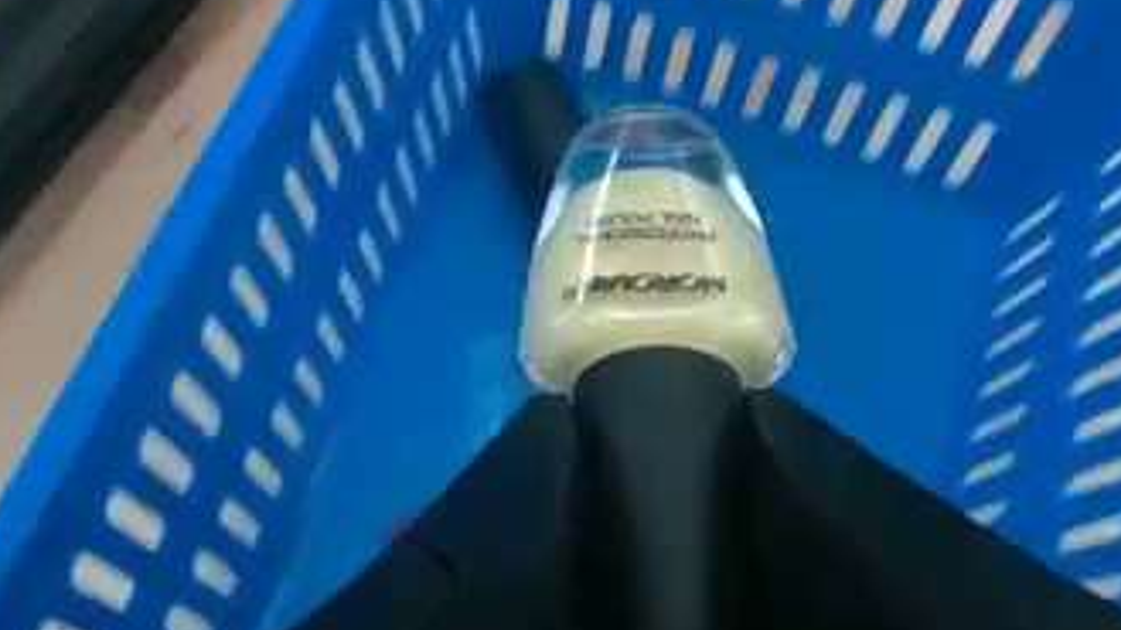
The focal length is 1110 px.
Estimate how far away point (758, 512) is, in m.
0.087
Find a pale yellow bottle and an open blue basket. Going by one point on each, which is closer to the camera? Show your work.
Pale yellow bottle: at (642, 267), depth ~ 10.7 cm
Open blue basket: at (1102, 338), depth ~ 13.9 cm
Comparison: 10.7 < 13.9
Closer: pale yellow bottle
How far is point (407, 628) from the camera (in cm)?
6.2
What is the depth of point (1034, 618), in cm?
6.3
